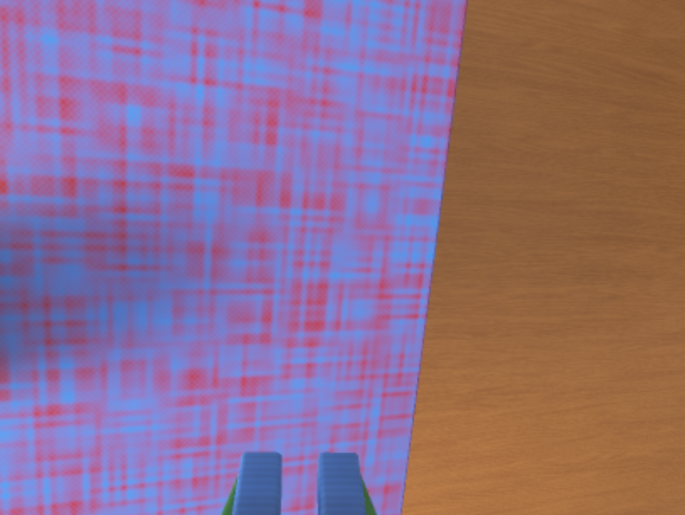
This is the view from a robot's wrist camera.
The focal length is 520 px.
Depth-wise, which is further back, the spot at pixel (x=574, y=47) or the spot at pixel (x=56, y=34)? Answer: spot at pixel (x=574, y=47)
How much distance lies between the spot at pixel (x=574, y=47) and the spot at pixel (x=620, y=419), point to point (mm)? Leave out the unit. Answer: 838
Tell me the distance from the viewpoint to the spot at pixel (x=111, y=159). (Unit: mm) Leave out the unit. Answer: 167
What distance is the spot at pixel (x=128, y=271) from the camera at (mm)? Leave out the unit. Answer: 175
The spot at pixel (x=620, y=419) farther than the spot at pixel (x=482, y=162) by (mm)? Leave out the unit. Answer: 271
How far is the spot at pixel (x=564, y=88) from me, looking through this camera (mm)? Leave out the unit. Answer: 1001
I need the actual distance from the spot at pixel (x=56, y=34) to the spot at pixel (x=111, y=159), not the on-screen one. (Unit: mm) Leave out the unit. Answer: 39
